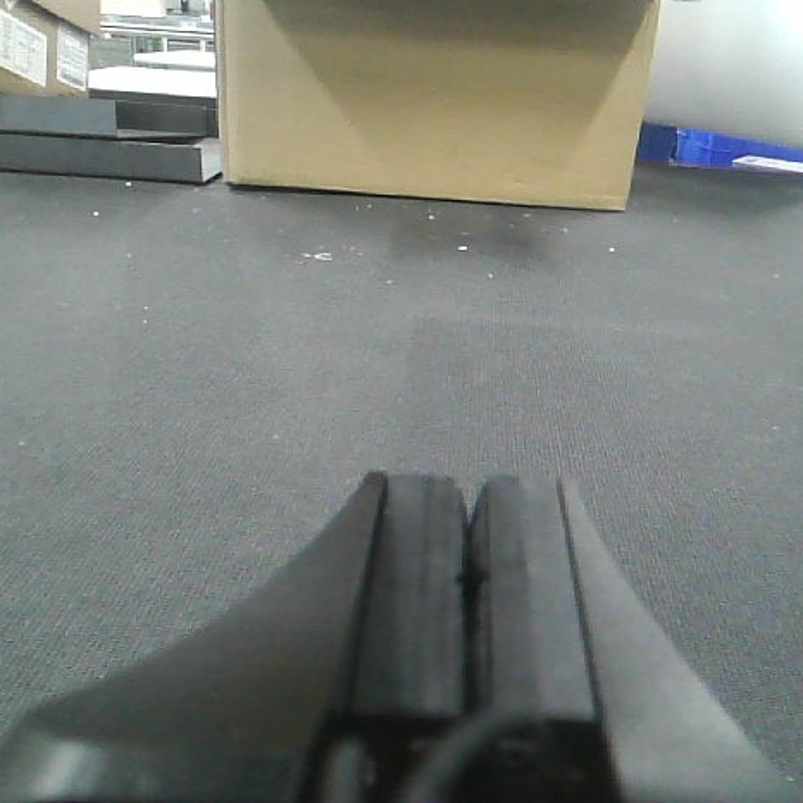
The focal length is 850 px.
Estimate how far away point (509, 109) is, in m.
0.89
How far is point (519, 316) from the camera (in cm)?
61.5
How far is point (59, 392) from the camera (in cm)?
45.2
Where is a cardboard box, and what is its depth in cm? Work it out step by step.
Position in the image: (421, 87)
Endpoints: (220, 67), (644, 95)
Size in the image = sqrt((644 - 220)^2 + (95 - 67)^2) = 425 px
Actual size: about 43.2 cm
Distance = focal length * actual size / size in the image = 850 * 43.2 / 425 = 86.4 cm
